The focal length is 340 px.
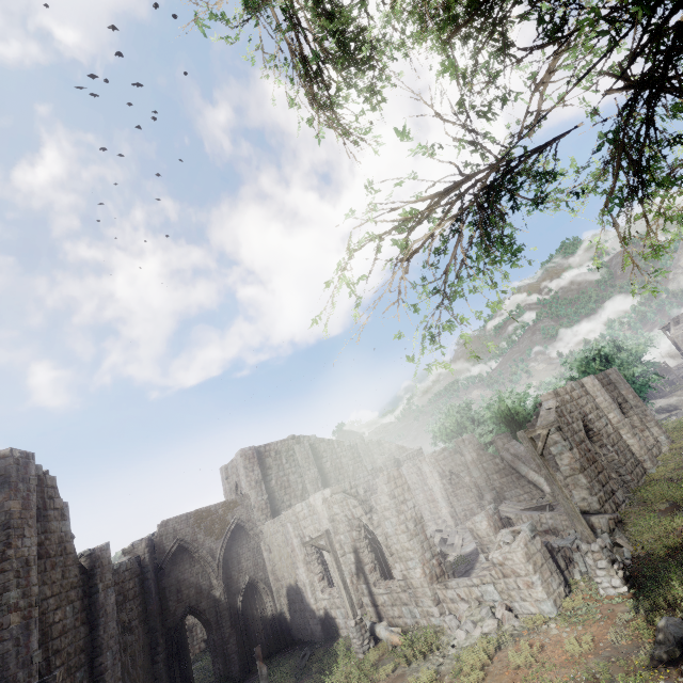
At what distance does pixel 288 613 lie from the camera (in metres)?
22.8

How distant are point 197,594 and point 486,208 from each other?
27253 mm

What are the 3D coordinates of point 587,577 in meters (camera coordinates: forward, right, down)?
(10.99, 7.92, 7.61)

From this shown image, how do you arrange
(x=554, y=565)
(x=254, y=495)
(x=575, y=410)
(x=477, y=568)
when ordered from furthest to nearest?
1. (x=254, y=495)
2. (x=575, y=410)
3. (x=477, y=568)
4. (x=554, y=565)

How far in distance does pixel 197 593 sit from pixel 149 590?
3.06 metres

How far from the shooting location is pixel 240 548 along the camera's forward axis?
2428 centimetres

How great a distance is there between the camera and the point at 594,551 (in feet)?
32.9

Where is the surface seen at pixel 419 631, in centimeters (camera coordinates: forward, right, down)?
(1342, 308, 1139)

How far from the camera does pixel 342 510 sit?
1794 centimetres

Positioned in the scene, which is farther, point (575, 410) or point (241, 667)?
point (241, 667)

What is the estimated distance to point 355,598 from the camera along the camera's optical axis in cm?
1684

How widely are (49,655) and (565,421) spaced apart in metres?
23.7

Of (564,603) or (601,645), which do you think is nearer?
(601,645)

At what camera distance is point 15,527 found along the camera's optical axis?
40.8ft

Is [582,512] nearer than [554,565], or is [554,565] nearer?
[554,565]

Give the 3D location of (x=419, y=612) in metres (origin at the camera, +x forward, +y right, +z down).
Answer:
(13.71, 3.15, 10.86)

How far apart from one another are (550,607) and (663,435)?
19.3 meters

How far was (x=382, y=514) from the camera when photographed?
597 inches

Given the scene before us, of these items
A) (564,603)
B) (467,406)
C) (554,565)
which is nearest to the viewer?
(564,603)

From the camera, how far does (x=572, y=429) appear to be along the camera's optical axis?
1712 centimetres

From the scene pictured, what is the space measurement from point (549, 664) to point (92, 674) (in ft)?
57.7

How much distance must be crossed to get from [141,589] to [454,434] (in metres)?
36.5

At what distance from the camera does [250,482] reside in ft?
88.3
